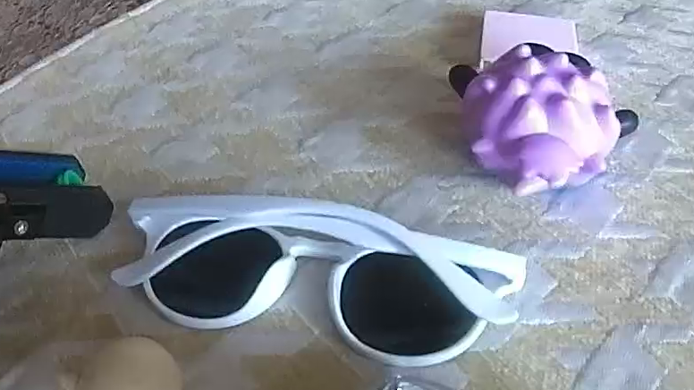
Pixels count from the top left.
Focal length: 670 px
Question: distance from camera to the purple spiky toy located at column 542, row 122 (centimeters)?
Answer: 20 cm

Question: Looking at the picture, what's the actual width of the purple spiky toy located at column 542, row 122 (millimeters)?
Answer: 48 mm

